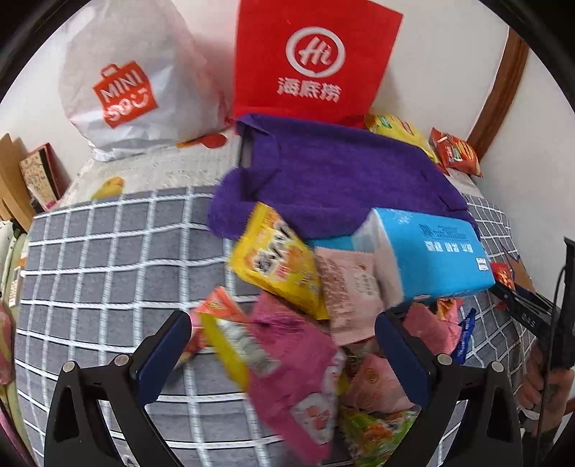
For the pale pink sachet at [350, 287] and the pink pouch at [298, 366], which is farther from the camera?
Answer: The pale pink sachet.
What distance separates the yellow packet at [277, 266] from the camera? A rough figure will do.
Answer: About 0.15 m.
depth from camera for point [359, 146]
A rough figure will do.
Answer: About 0.33 m.
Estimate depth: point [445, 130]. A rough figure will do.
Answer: About 0.44 m.
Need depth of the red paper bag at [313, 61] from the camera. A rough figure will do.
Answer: About 0.23 m.
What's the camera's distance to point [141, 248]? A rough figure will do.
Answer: About 0.18 m.
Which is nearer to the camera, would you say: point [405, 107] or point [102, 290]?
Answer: Point [102, 290].
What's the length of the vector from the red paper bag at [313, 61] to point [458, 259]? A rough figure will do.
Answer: About 0.31 m.
